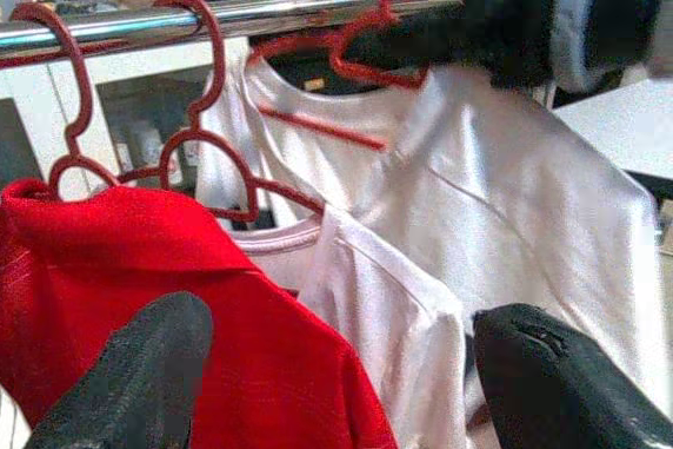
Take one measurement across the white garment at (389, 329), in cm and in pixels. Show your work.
Actual size ~ 17.4 cm
Edge pixels: (308, 218), (465, 433)
Apparent size = sqrt((465 - 308)**2 + (433 - 218)**2) = 266 px
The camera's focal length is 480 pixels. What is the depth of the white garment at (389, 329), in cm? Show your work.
Distance = focal length * actual size / apparent size = 480 * 17.4 / 266 = 31.4 cm
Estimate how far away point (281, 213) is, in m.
0.33
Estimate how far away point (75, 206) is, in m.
0.27
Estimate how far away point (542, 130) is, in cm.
27.7
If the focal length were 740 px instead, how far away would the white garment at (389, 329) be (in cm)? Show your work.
Distance = focal length * actual size / apparent size = 740 * 17.4 / 266 = 48.4 cm
